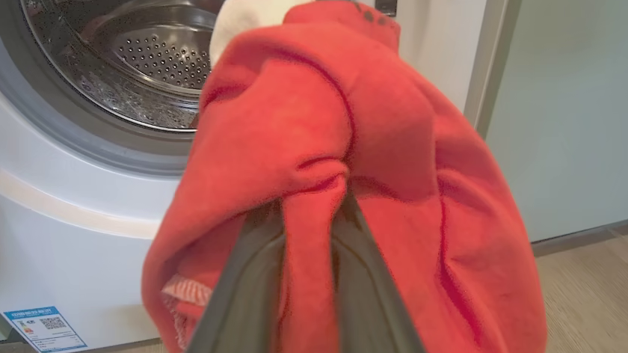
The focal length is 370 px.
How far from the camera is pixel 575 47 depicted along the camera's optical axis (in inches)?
15.36

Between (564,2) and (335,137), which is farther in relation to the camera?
(564,2)

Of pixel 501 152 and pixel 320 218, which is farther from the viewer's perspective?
pixel 501 152

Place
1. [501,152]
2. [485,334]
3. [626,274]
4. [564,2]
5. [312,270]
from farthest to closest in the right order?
[626,274]
[501,152]
[564,2]
[485,334]
[312,270]

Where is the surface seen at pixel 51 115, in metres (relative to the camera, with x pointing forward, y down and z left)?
(0.343, -0.058, 0.251)

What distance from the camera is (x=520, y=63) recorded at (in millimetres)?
389

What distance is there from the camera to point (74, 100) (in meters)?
0.368

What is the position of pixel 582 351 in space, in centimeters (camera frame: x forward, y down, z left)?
(56.1, 26.1, -40.0)

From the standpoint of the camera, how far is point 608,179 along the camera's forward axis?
56.1 cm

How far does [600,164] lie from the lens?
533 millimetres

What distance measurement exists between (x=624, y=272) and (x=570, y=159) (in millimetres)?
320

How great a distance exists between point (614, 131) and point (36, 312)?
0.823 meters

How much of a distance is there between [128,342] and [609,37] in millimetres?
764

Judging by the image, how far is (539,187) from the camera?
1.754 ft

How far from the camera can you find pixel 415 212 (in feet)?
0.369

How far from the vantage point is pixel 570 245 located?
72.0 centimetres

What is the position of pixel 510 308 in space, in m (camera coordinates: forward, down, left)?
(0.119, 0.041, -0.062)

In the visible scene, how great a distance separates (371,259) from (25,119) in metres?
0.398

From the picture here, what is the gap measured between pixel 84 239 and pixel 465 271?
444 mm

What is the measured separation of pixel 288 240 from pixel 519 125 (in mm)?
454

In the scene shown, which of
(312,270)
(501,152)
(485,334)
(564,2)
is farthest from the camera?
(501,152)

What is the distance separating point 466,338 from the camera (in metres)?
0.113
